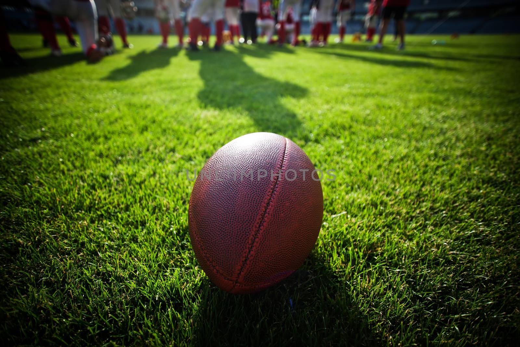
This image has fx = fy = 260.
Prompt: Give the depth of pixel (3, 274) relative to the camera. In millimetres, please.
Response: 336 millimetres

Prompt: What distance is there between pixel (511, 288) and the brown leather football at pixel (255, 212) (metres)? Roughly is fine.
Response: 0.35 metres

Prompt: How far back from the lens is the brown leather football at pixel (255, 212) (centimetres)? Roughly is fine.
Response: 32 centimetres

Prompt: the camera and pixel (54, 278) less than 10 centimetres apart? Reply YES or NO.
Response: NO

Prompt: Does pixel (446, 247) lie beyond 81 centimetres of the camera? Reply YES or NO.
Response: NO

